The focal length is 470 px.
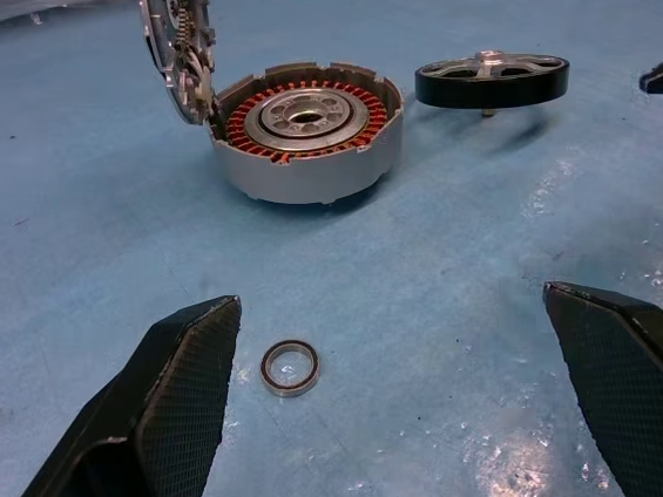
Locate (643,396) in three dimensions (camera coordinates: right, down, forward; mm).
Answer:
(48, 23, 69)

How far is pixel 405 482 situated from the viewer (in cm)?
13.7

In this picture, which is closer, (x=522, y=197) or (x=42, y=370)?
(x=42, y=370)

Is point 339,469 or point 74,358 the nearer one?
point 339,469

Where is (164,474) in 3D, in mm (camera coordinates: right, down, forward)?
(-25, 34, 69)

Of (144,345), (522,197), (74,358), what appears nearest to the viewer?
(144,345)

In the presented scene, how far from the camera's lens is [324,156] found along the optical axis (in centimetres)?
19.5

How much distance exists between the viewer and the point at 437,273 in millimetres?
193

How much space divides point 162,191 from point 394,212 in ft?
0.399

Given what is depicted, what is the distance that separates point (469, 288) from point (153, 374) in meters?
0.142

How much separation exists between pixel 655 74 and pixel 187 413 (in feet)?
0.468

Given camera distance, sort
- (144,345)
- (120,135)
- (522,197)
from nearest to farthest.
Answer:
(144,345) → (522,197) → (120,135)

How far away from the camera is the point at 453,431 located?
0.480 ft

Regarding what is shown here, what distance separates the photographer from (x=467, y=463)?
0.139 metres

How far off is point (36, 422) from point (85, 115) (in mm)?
221

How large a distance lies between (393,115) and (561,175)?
94 millimetres

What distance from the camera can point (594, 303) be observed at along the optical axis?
0.083 metres

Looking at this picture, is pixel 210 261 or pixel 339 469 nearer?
pixel 339 469

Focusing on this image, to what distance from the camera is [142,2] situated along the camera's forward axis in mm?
162

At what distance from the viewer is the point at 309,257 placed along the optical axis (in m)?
0.204

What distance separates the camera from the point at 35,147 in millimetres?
285

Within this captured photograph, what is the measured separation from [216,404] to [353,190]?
5.42 inches

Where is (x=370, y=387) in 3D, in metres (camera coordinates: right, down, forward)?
(0.014, 0.048, 0.159)
